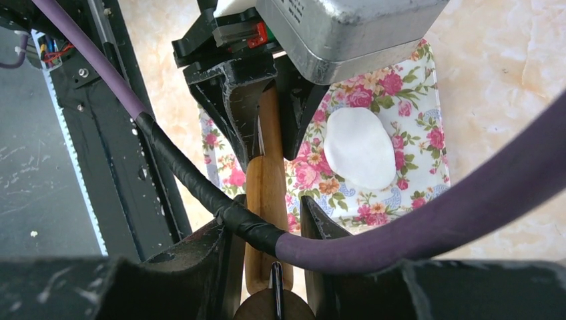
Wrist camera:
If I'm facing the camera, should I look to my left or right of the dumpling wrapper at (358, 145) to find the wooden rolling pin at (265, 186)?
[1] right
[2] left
1

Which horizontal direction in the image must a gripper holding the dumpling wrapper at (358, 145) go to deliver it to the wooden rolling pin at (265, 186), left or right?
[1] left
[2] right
1

